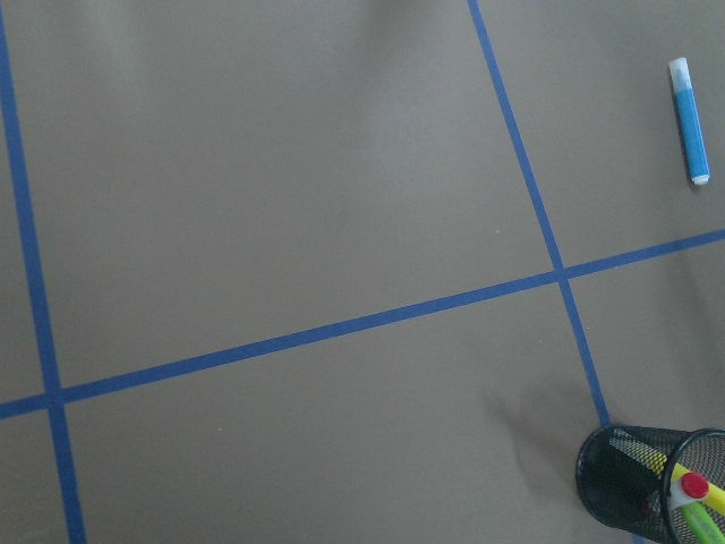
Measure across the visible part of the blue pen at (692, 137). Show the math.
Actual size ≈ 13.2 cm
Edge pixels: (677, 59), (702, 184)
Size in pixels = sqrt((702 - 677)^2 + (184 - 59)^2) = 127 px
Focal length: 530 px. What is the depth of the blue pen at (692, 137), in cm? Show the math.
Distance = focal length * actual size / size in pixels = 530 * 13.2 / 127 = 55.1 cm
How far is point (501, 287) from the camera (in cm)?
44.4
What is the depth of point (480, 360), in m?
0.427
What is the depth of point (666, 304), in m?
0.479
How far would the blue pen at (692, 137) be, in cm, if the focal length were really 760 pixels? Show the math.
Distance = focal length * actual size / size in pixels = 760 * 13.2 / 127 = 79.0 cm
